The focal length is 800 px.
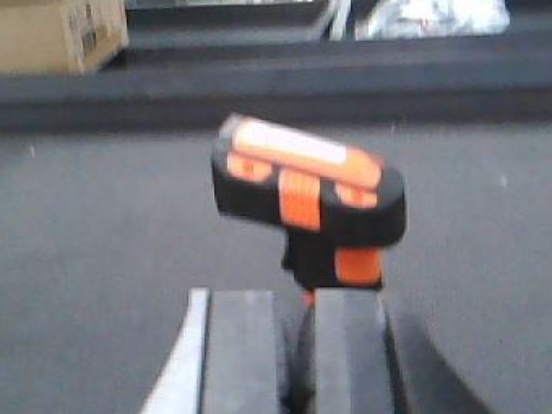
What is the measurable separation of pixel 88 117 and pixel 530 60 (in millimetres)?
553

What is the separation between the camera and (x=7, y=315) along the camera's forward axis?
65.4 cm

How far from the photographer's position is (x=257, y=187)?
40.8cm

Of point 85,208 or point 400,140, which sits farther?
point 400,140

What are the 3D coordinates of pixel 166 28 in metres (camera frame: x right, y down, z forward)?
(-0.254, -0.414, 1.842)

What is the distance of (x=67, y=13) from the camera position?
1046 mm

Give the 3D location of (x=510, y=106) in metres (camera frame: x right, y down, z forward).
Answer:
(0.280, -0.120, 0.948)

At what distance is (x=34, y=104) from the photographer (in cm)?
104.0

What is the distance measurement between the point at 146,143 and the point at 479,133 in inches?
15.67

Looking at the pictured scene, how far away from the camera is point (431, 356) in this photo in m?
0.099

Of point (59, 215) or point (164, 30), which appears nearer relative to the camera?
point (59, 215)

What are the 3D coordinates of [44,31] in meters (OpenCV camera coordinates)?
(-0.302, -0.229, 1.042)

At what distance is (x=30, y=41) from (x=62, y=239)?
0.395 m

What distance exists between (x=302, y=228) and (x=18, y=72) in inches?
30.23

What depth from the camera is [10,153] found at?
3.253 ft

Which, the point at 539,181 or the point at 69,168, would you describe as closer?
the point at 539,181

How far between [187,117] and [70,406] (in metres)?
0.532

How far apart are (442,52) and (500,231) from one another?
1.587ft

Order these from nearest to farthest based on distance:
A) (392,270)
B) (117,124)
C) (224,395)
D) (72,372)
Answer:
(224,395)
(72,372)
(392,270)
(117,124)

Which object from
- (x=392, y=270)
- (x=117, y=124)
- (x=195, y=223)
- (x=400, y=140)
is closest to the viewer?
(x=392, y=270)

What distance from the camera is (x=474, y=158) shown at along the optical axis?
2.805 ft

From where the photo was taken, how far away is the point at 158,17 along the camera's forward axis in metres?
1.835

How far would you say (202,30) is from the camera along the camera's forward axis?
6.044ft
